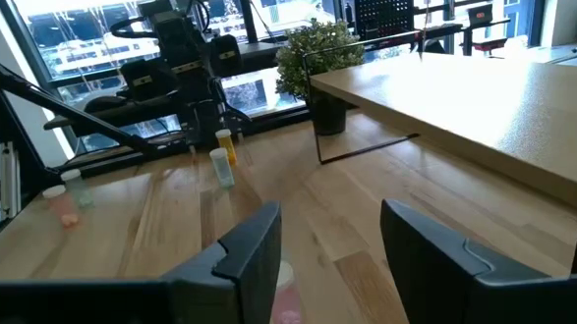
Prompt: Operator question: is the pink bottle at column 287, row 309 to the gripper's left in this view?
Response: Yes.

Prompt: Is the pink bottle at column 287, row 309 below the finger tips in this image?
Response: Yes.

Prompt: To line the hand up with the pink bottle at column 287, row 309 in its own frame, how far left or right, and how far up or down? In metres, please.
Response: 0.03 m to the left, 0.17 m down.

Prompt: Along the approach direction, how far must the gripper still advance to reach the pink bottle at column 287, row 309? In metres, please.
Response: ~0.12 m.

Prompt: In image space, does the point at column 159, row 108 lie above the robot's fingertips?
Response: Yes.

